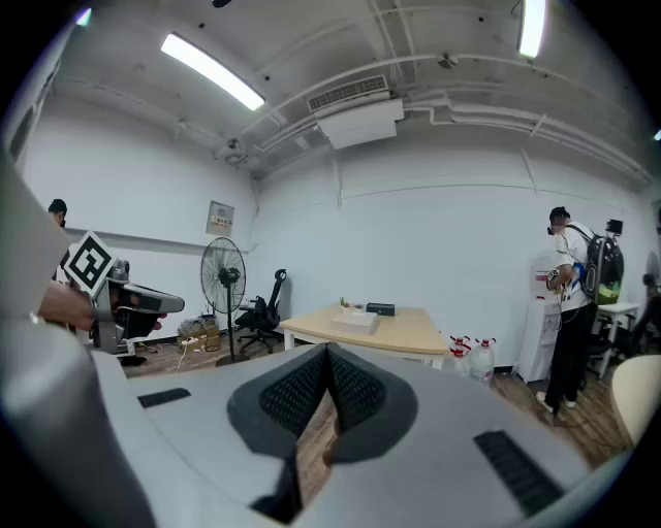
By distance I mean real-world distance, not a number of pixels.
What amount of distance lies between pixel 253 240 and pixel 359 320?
2.620m

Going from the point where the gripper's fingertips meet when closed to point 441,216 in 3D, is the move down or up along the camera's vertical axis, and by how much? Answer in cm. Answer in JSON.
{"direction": "up", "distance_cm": 60.4}

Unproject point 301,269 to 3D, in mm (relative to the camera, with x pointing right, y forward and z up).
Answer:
(-424, 2249, -57)

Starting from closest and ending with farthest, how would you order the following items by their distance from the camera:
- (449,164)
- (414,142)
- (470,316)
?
(470,316), (449,164), (414,142)

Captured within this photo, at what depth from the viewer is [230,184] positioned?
7.645ft

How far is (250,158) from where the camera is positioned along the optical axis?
222.1 cm

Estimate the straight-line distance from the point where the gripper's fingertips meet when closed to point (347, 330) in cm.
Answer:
84.1

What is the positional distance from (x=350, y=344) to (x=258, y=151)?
295.3cm

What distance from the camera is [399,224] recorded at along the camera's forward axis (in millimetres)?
1685

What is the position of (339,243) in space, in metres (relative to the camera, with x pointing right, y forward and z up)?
(0.118, 2.008, 0.284)

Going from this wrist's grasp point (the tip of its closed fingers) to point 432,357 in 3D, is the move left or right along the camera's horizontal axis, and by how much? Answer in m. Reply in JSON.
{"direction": "right", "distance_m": 0.497}

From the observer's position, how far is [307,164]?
7.772ft

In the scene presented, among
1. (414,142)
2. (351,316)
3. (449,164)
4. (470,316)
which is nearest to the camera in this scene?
(351,316)

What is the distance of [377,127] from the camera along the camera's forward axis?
1.471 metres

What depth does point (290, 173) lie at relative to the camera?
98.83 inches

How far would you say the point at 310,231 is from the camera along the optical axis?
2.226 meters

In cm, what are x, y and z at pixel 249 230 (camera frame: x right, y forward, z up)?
(-152.8, 272.9, 67.0)

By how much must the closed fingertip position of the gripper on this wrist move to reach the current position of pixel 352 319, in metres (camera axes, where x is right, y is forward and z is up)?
(0.149, 0.848, -0.286)

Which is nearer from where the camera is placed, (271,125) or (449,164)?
(449,164)

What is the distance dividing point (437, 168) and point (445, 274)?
4.209 ft

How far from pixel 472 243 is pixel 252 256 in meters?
3.317

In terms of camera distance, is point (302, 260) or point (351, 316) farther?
point (302, 260)

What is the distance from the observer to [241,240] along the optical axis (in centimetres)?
258.9

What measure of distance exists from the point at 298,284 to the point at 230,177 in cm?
227.5

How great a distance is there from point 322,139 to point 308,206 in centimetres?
117.2

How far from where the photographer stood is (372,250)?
1.808m

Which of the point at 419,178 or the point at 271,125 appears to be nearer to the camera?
the point at 419,178
